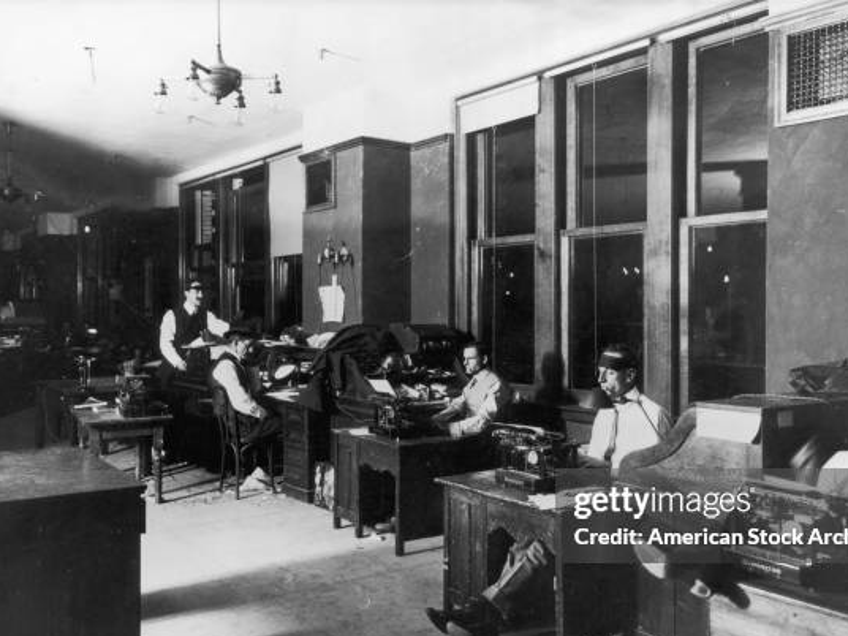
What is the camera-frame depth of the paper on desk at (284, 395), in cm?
687.5
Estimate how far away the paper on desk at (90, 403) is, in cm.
734.8
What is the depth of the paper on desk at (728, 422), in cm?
310.4
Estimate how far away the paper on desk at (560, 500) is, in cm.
361.3
